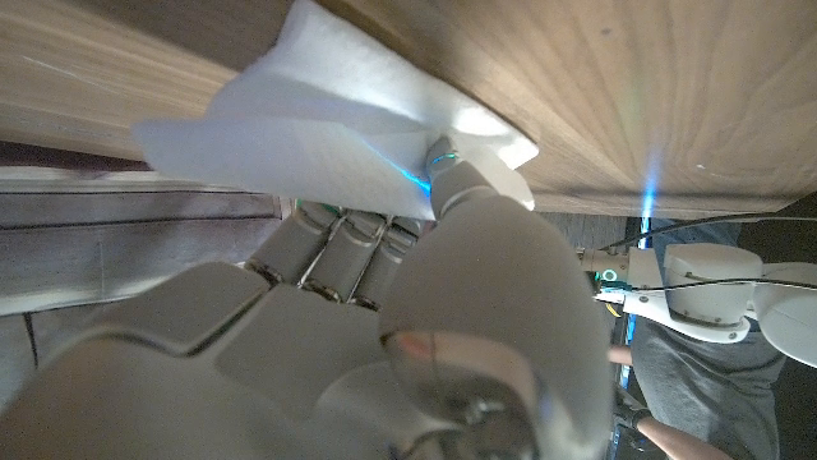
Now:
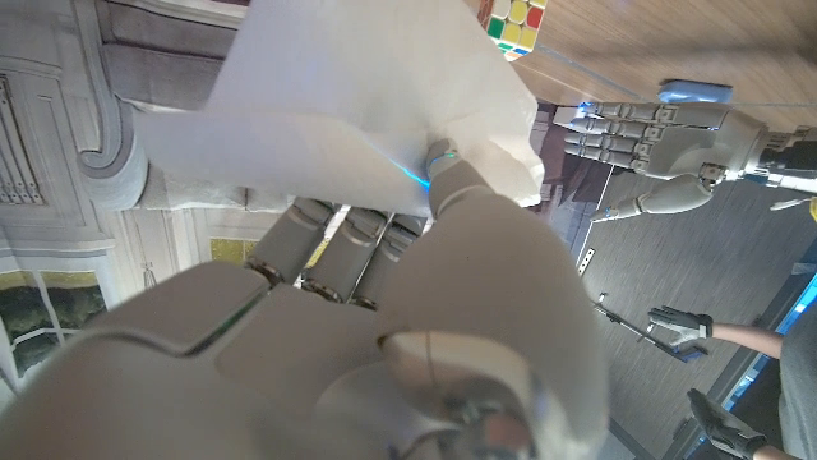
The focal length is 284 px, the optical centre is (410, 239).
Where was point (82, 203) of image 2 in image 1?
out of view
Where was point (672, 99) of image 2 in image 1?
hidden
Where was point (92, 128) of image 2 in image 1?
out of view
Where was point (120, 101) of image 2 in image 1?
out of view
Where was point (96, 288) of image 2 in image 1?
out of view
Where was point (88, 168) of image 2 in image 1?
out of view
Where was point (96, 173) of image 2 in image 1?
out of view
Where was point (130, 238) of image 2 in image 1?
out of view
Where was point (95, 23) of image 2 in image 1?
out of view
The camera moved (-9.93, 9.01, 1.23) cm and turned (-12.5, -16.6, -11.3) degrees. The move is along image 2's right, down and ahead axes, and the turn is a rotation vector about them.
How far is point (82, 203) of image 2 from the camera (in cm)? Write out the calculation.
Same point in image 1: out of view, so can't triangulate
Estimated depth ≈ 52.3 cm
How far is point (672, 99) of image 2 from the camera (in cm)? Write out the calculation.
Same point in image 1: hidden, so can't triangulate
Estimated depth ≈ 44.9 cm
